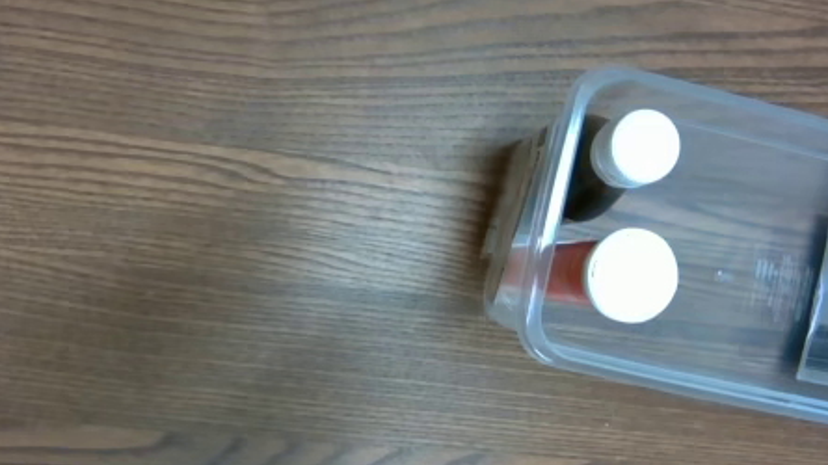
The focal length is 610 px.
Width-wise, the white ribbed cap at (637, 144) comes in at 1.3 in.
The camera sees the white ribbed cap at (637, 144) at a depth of 9.4 in.
